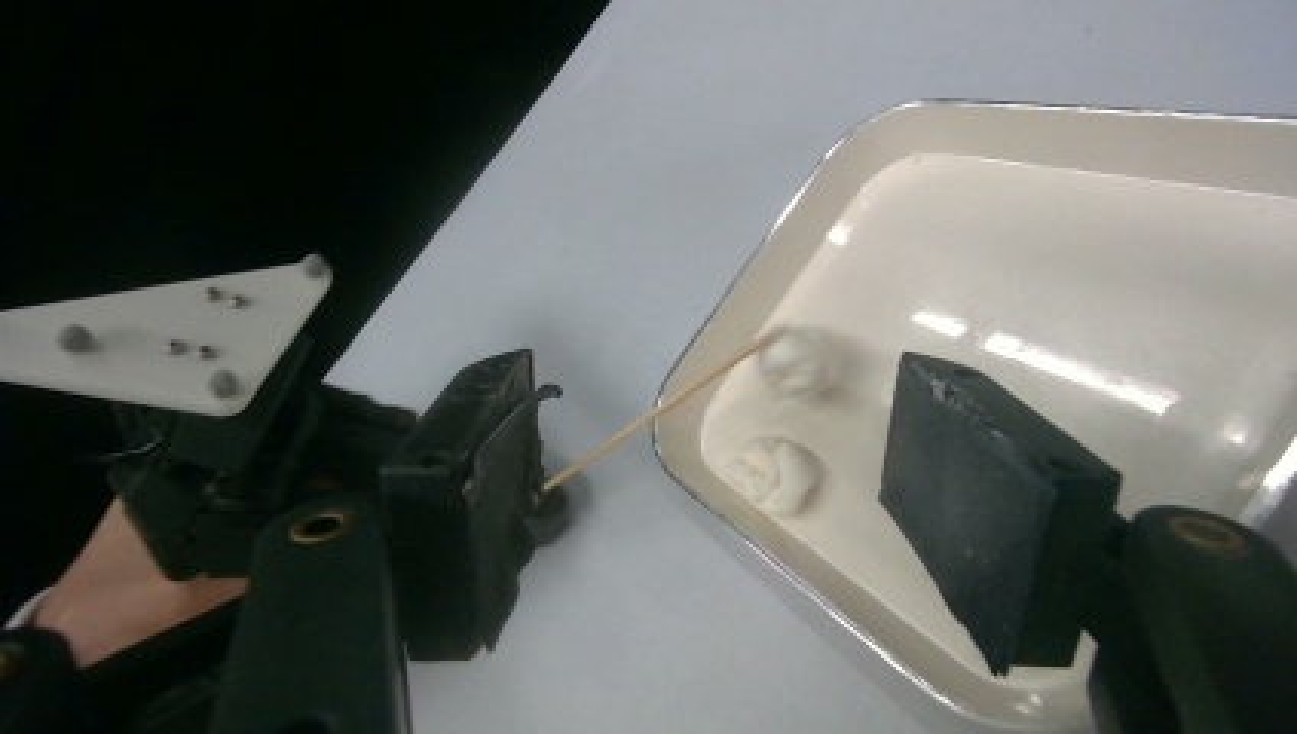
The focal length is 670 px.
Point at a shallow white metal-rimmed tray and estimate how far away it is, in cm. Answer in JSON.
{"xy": [1050, 246], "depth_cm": 18.5}
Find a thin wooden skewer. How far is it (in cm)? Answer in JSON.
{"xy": [760, 344], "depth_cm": 23.1}
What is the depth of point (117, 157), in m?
0.73
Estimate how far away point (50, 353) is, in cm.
15.9
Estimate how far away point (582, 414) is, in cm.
28.0
